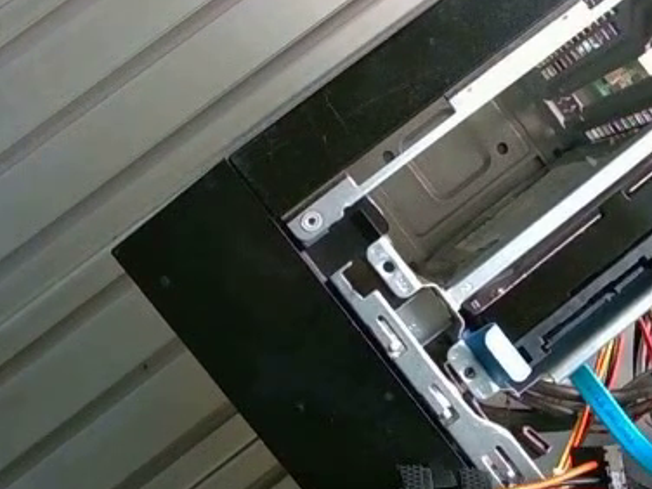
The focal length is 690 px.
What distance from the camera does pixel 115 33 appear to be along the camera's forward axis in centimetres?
34.1

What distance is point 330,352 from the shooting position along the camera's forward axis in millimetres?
167

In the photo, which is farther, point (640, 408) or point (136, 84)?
point (136, 84)

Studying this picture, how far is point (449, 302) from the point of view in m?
0.18

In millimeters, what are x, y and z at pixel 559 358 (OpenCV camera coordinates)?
(67, 33, 192)

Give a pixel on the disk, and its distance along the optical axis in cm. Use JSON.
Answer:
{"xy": [611, 278], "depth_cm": 18.8}

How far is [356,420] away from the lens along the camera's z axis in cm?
16.7

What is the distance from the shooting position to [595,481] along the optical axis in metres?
0.17

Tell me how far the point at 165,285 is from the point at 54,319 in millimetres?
203

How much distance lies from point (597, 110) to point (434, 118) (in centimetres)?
14.9

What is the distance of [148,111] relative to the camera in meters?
0.34

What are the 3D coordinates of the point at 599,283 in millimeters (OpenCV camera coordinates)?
(77, 11, 187)

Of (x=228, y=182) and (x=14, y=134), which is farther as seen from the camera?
(x=14, y=134)

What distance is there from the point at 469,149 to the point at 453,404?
7.50 inches

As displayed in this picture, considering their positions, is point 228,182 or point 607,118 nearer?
point 228,182

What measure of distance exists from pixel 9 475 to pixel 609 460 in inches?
11.46

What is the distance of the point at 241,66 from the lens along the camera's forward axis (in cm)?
34.1

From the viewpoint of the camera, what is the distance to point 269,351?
0.17m
